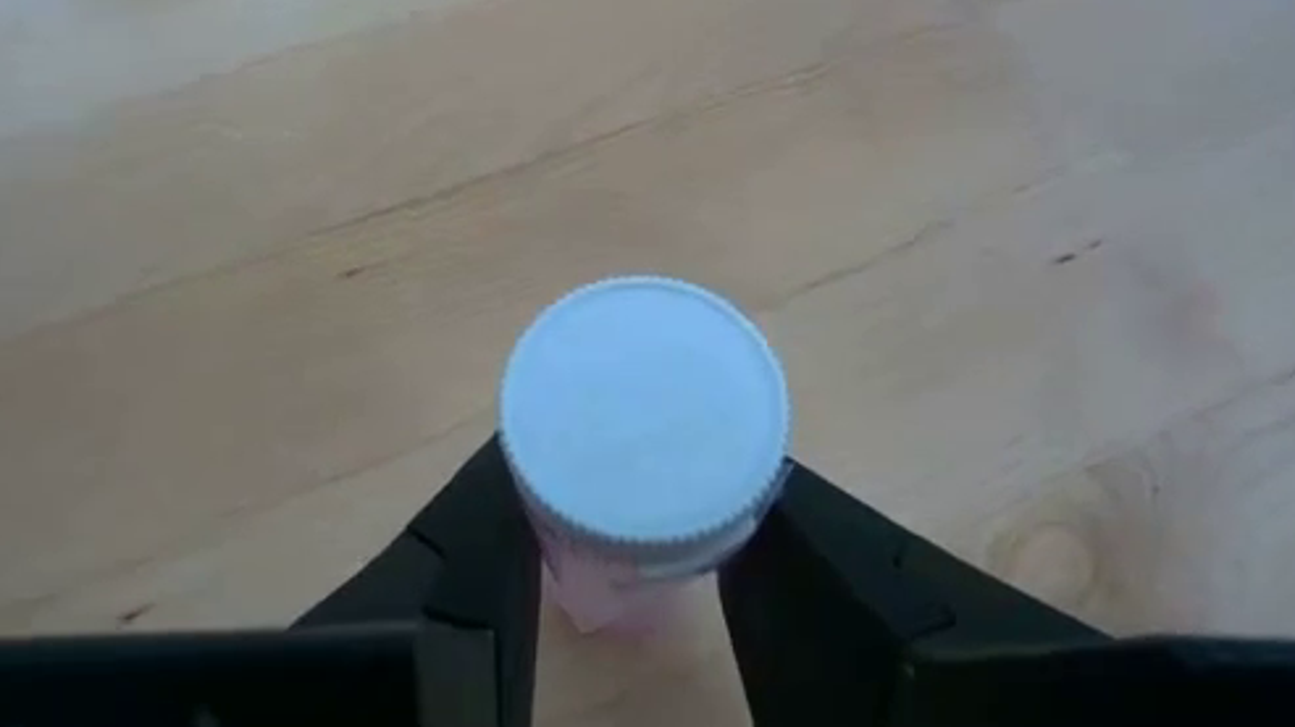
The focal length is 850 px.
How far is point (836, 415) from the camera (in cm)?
14.4
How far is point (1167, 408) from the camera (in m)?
0.146
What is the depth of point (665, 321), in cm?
8.3
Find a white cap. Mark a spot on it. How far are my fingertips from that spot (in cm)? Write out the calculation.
Where the fingertips would meet: at (622, 471), depth ≈ 11.0 cm
White cap: at (644, 384), depth ≈ 7.9 cm
Forward = object depth - fingertip depth = 7.9 - 11.0 = -3.1 cm
Right of the fingertips ≈ -0.1 cm
Down from the fingertips ≈ -1.3 cm
Total distance = sqrt(forward^2 + right^2 + down^2) = sqrt((-3.1)^2 + (-0.1)^2 + (-1.3)^2) = 3.4 cm
